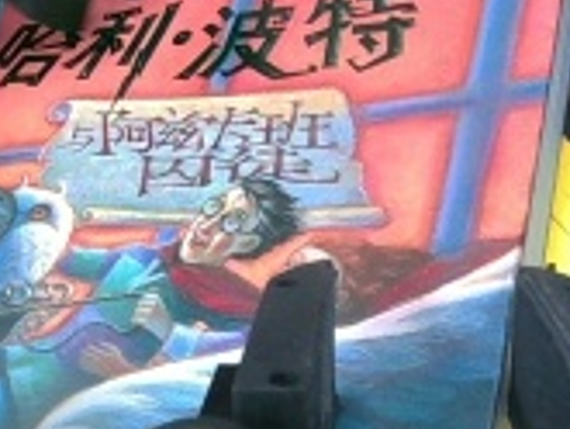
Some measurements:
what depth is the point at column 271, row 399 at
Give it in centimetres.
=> 7.0
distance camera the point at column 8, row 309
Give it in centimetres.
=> 13.8
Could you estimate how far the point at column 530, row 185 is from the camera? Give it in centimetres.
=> 10.2
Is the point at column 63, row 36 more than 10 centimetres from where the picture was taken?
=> Yes.
